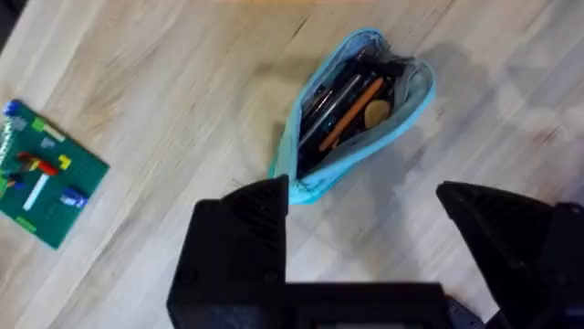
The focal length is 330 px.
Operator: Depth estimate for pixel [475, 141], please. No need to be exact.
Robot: Roughly 440 mm.
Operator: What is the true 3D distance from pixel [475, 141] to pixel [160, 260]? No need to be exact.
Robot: Roughly 471 mm.
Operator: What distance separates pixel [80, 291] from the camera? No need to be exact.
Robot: Roughly 503 mm.
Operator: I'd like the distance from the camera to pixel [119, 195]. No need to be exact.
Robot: Roughly 481 mm.
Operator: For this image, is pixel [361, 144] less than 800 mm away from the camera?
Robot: Yes.
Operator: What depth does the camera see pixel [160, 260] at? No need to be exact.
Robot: Roughly 487 mm.
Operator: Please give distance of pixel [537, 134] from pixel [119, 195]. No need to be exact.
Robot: Roughly 577 mm.
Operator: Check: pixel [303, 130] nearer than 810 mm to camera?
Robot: Yes.
